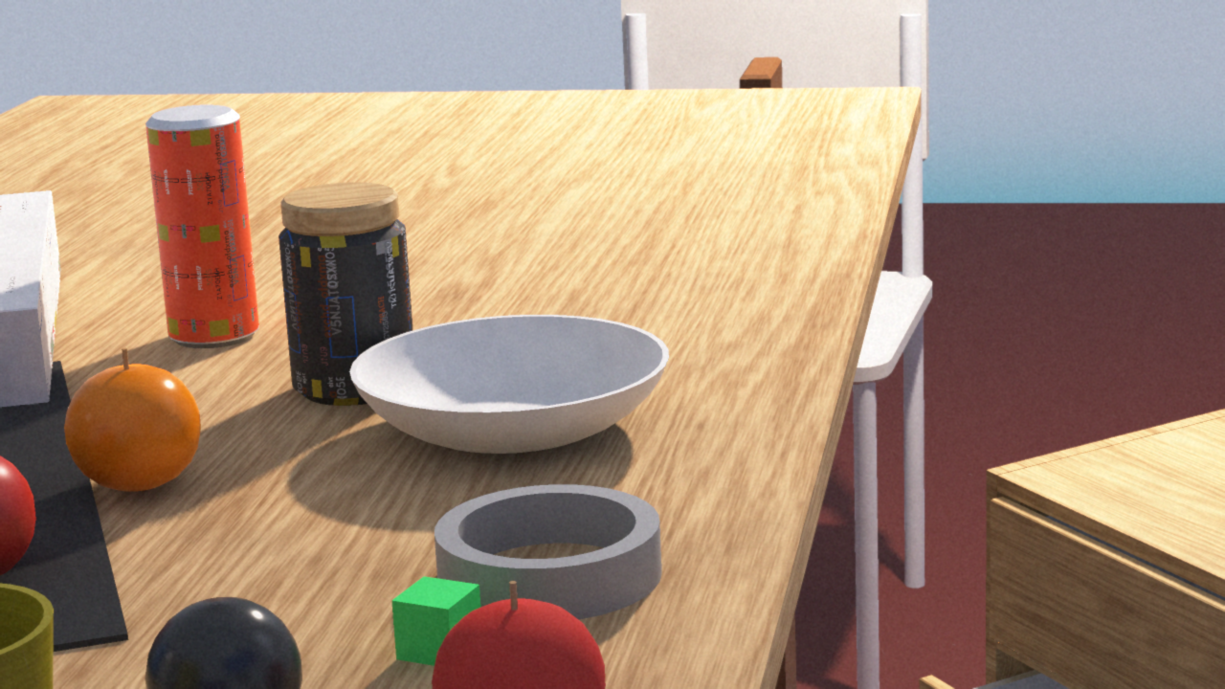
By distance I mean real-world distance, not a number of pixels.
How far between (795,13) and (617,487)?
210.2cm

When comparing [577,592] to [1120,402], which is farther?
[1120,402]

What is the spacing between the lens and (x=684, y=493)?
108.1 centimetres

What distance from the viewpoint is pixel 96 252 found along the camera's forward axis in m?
1.56

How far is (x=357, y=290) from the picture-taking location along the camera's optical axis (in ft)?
3.95

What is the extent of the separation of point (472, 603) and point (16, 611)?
205 mm

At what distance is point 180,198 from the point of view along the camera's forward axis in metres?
1.31

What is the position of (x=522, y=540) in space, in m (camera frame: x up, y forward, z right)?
(-0.087, 1.026, -0.040)

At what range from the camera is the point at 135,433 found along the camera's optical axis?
1.08 m

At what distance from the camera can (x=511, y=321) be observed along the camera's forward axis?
1241mm

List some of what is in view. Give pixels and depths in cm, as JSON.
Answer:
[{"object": "jar", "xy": [341, 282], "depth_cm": 120.0}]

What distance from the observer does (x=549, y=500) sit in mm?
1023

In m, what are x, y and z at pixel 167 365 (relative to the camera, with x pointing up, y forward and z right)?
(-0.012, 1.311, -0.252)

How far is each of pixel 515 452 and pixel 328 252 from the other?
0.16 m

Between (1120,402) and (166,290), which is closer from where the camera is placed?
(166,290)

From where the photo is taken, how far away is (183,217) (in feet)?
4.30

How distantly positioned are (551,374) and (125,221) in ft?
1.75

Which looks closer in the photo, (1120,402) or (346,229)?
(346,229)
